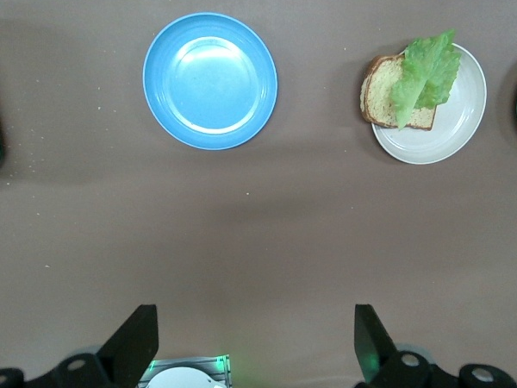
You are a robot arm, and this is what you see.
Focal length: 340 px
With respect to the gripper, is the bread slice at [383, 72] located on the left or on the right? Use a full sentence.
In the photo, the bread slice at [383, 72] is found to the right of the gripper.
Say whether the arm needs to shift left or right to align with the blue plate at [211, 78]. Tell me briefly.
The blue plate at [211, 78] lies to the gripper's left.
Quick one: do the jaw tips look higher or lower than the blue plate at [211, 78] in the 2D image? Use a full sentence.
The jaw tips are lower in the 2D image.
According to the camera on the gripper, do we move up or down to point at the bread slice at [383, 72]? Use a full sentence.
In my own camera frame, to point at the bread slice at [383, 72] I have to go up.
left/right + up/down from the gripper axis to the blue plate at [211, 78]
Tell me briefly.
Go 94 millimeters to the left and 195 millimeters up.
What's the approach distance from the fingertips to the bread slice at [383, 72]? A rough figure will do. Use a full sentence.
To be level with the bread slice at [383, 72], the gripper must still advance 348 millimeters.
